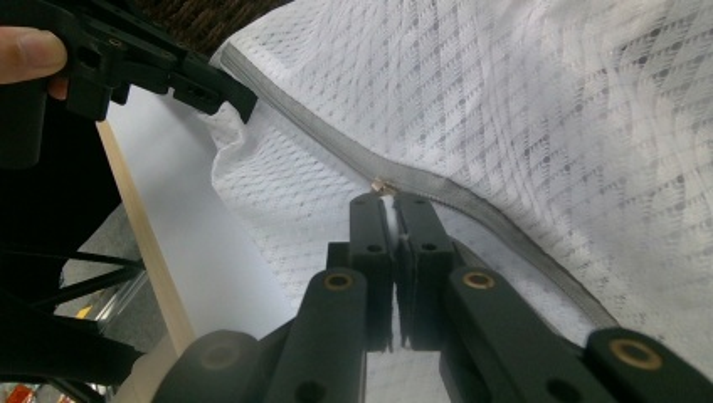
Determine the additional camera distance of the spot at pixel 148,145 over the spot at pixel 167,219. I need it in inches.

2.4

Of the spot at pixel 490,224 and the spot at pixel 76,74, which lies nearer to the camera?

spot at pixel 490,224

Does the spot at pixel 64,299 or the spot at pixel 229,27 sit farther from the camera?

spot at pixel 64,299

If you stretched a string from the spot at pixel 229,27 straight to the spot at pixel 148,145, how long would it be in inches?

5.0

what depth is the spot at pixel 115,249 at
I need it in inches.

58.6

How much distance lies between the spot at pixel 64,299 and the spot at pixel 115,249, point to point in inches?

10.9

